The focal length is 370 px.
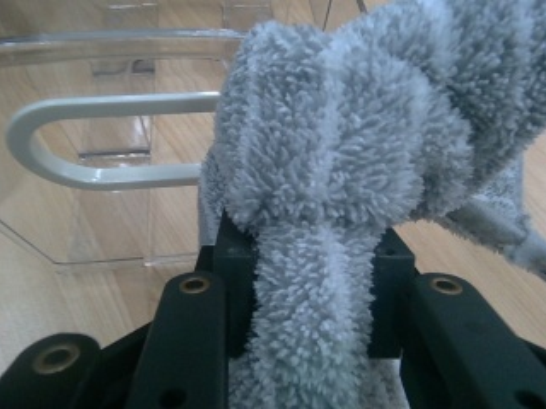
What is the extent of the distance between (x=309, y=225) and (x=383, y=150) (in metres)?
0.02

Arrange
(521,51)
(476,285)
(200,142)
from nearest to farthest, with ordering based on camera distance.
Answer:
(521,51) → (476,285) → (200,142)

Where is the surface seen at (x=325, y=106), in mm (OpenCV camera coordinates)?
(10, -20, 74)

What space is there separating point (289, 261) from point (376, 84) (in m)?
0.04

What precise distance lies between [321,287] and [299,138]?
0.098 ft

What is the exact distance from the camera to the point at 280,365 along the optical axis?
70 millimetres

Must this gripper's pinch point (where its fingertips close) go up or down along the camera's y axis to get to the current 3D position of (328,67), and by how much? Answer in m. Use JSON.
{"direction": "up", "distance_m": 0.033}

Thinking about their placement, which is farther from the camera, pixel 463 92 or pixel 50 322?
pixel 50 322

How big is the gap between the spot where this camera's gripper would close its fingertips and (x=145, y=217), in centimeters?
13.8

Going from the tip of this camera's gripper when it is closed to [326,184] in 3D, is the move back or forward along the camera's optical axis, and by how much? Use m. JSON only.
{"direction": "back", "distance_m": 0.036}

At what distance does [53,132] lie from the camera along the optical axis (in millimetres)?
248

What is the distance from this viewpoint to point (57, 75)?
0.893 ft

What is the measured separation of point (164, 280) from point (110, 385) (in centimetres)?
14.8

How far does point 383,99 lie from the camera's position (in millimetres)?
74

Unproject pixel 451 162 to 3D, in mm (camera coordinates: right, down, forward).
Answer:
(37, -9, 78)

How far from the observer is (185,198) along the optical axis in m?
0.23

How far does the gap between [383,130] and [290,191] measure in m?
0.02

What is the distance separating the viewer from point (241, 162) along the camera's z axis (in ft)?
0.25

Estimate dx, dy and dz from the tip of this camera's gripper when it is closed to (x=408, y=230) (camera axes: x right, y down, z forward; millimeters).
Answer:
(77, 10, 117)

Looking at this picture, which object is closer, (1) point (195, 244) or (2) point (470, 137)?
(2) point (470, 137)

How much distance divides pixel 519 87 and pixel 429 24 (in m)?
0.02

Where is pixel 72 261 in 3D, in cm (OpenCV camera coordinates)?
(-11.4, 3.2, 20.7)

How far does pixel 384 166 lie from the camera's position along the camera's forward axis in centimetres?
7.6

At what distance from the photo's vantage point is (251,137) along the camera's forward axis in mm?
76

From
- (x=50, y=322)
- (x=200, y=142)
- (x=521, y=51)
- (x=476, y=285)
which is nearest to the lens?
(x=521, y=51)

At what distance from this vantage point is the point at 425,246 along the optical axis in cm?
22.6
